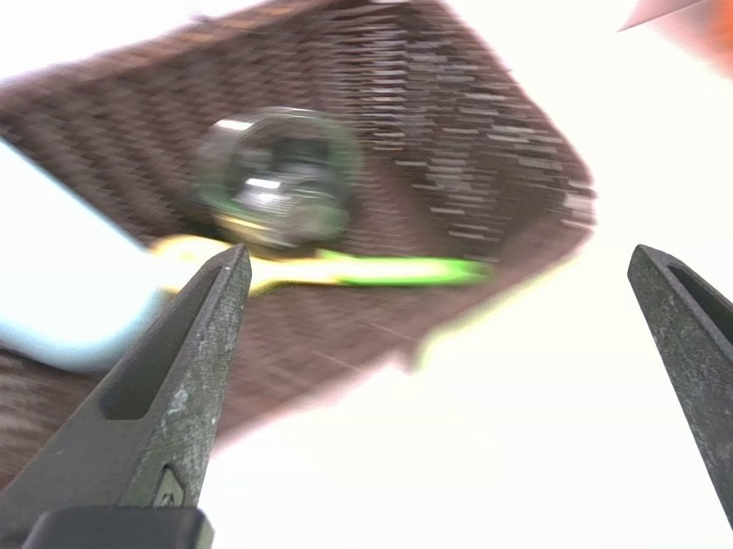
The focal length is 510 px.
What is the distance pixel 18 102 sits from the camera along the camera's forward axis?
240 millimetres

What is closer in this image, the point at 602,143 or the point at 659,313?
the point at 659,313

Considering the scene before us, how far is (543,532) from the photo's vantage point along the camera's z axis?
223 mm

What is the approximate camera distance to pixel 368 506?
23.8 centimetres

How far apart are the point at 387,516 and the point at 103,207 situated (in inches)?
8.86

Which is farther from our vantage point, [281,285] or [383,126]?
[383,126]

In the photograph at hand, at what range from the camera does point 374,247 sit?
29.9cm

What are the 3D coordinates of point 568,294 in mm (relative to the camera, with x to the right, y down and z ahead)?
(113, 11, 279)

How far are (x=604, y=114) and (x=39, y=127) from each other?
1.127 feet

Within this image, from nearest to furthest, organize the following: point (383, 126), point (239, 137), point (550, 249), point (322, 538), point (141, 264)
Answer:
1. point (550, 249)
2. point (322, 538)
3. point (141, 264)
4. point (239, 137)
5. point (383, 126)

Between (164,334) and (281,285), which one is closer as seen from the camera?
(164,334)

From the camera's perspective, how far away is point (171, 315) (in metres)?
0.09

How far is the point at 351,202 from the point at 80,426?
0.25 metres

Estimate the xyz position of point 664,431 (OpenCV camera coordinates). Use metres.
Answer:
(0.145, 0.076, 0.239)

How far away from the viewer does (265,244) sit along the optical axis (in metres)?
0.29

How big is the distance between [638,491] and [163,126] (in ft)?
0.98

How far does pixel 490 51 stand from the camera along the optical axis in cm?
23.7

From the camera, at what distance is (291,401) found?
16.8cm

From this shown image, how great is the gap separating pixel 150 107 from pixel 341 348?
0.18m

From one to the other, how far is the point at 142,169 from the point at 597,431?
0.28m

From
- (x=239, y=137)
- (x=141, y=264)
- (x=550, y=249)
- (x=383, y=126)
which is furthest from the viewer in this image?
(x=383, y=126)

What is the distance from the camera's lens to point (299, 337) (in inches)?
10.89

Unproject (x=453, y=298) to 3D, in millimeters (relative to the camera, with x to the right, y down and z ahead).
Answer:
(31, 8, 178)
